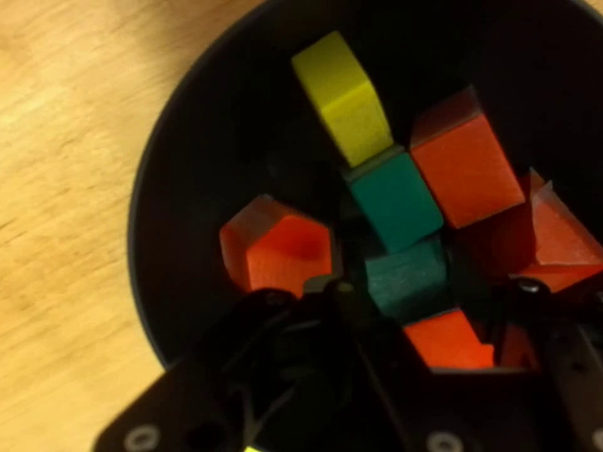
> Give me the range from the camera to the surface at (x=66, y=220). Use cm.
20.2 cm.
> Depth of the surface at (x=291, y=324) from the viewer in cm?
I'd say 11.6 cm.
> The surface at (x=68, y=393): less than 10 cm from camera?
No.
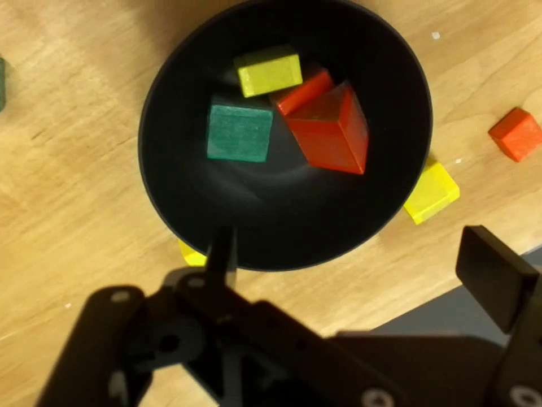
> Give me the range from the camera to the thin red block at (x=307, y=92). Use cm.
25.7 cm.
> Depth of the yellow block at (x=271, y=74) from the viewer in cm?
I'd say 24.6 cm.
> The bowl at (x=287, y=226): less than 10 cm from camera?
No.
